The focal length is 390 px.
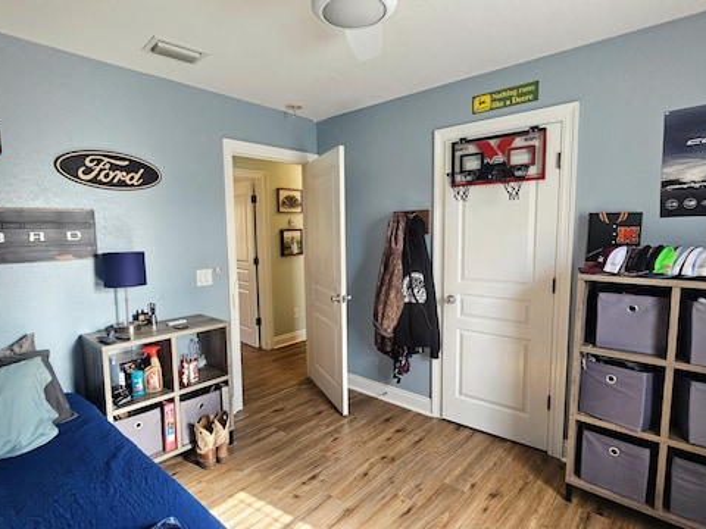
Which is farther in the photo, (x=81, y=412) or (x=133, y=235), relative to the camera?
(x=133, y=235)

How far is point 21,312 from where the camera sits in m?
2.04

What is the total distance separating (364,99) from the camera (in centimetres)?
299

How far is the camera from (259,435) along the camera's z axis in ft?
8.86

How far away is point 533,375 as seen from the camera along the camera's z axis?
8.22ft

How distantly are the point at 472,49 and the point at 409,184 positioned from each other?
999 mm

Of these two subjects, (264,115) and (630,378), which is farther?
(264,115)

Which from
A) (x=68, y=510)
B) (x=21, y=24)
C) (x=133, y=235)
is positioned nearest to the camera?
(x=68, y=510)

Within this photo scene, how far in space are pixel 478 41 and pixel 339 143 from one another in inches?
59.9

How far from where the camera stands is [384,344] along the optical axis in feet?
9.64

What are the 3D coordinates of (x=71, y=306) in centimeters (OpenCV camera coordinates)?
(-164, 24, 221)

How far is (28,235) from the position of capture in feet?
6.71

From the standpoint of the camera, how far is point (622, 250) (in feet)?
6.25

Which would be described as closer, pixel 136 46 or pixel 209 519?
pixel 209 519

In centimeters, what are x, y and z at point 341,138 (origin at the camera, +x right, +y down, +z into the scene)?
(-10, -109, 337)

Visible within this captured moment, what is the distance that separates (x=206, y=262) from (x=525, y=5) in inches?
95.1

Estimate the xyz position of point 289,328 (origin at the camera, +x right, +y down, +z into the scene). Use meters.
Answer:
(-0.81, 0.80, 4.88)

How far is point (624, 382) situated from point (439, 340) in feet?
3.72

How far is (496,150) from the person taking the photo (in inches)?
99.3

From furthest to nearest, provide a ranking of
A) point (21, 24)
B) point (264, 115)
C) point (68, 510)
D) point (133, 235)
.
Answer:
point (264, 115) > point (133, 235) > point (21, 24) > point (68, 510)

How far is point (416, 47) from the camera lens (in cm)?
216

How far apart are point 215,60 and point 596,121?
7.24 feet

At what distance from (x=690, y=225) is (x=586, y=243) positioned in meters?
0.45
